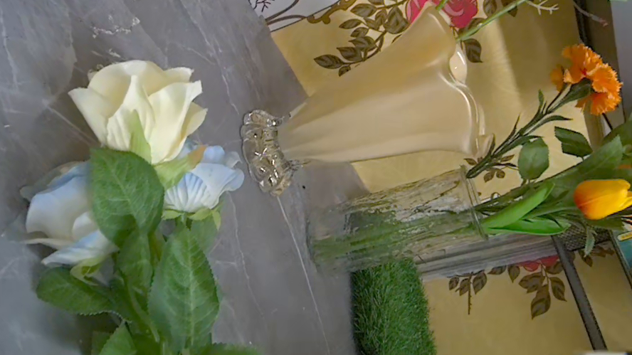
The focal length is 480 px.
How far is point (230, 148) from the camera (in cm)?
48.3
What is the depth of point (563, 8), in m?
0.65
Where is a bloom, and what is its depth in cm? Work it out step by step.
Position in the image: (134, 97)
Edge pixels: (98, 138), (191, 80)
Size in the image = sqrt((191 - 98)**2 + (138 - 80)**2) = 110 px
Real size ~ 6.1 cm
Depth = focal length * real size / size in the image = 480 * 6.1 / 110 = 26.6 cm
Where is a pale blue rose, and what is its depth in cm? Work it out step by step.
Position in the image: (214, 176)
Edge pixels: (181, 212), (235, 154)
Size in the image = sqrt((235 - 181)**2 + (212 - 154)**2) = 79 px
Real size ~ 5.4 cm
Depth = focal length * real size / size in the image = 480 * 5.4 / 79 = 32.8 cm
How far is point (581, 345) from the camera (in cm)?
80.0
